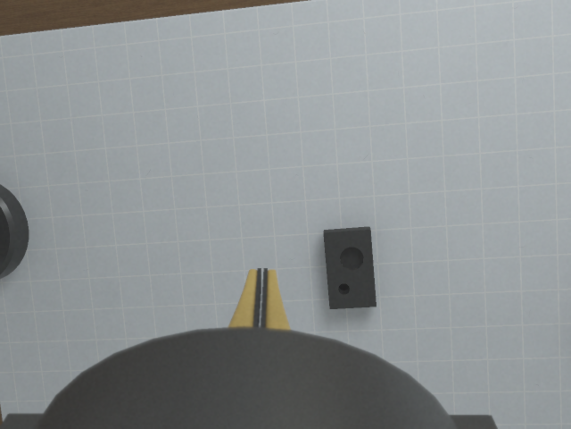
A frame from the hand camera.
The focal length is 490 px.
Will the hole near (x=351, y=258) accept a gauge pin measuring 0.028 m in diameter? no
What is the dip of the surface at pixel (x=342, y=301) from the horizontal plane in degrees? about 0°
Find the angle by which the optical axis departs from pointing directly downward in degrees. about 9°
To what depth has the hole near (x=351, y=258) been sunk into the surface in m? about 0.005 m
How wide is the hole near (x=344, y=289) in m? about 0.009 m
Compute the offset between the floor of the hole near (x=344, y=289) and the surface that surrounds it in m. about 0.013 m
